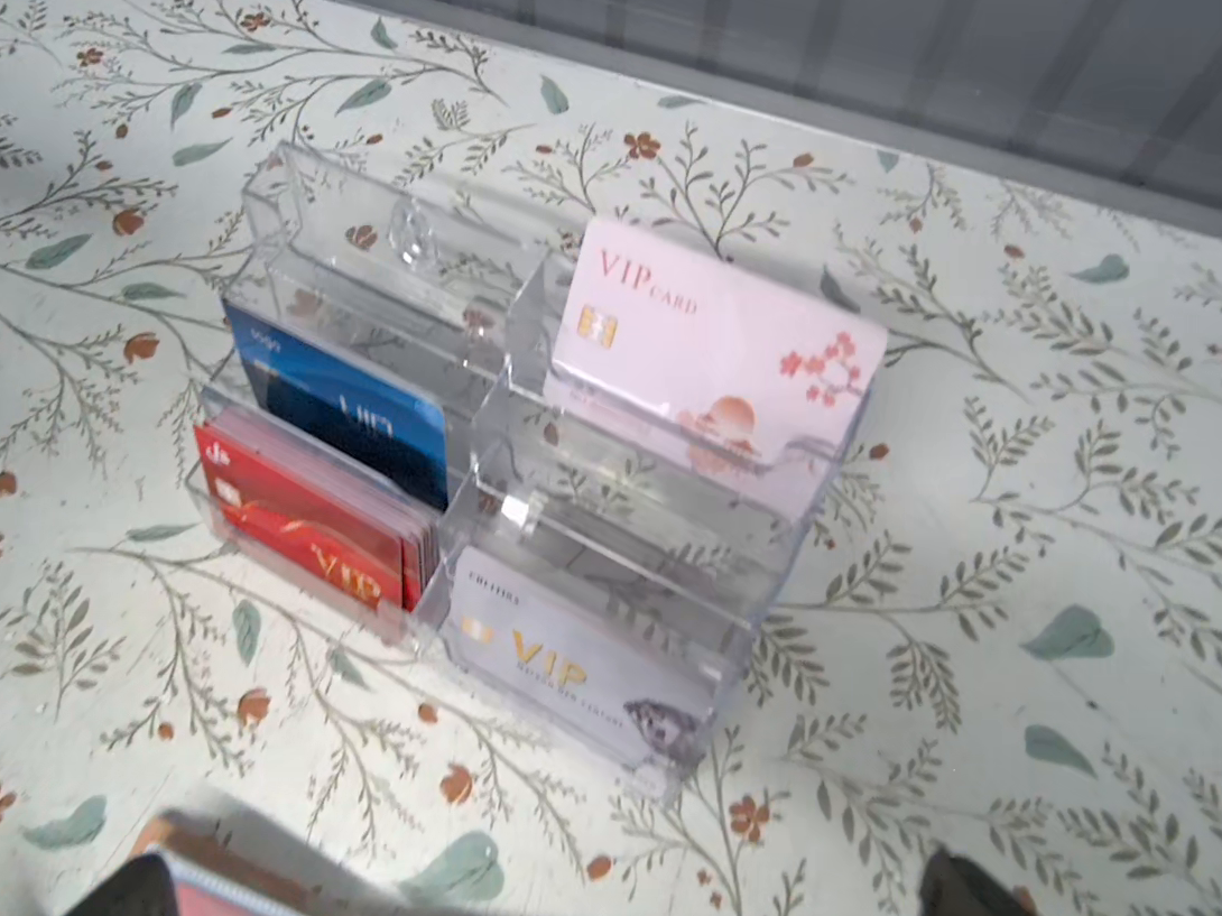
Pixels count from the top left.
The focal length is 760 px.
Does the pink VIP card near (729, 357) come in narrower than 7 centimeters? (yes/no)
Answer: yes
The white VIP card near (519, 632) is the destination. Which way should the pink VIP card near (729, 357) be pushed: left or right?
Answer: left
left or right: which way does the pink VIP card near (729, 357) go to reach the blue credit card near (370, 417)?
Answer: left
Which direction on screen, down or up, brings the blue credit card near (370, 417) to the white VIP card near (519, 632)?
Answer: down
